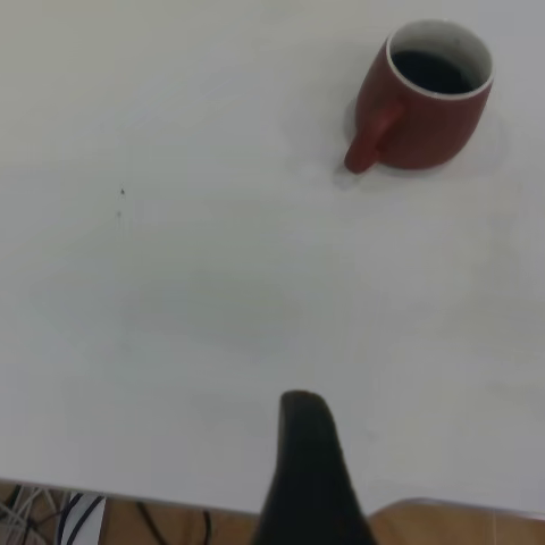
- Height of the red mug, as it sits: 8.7 centimeters.
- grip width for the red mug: 9.0 centimeters.
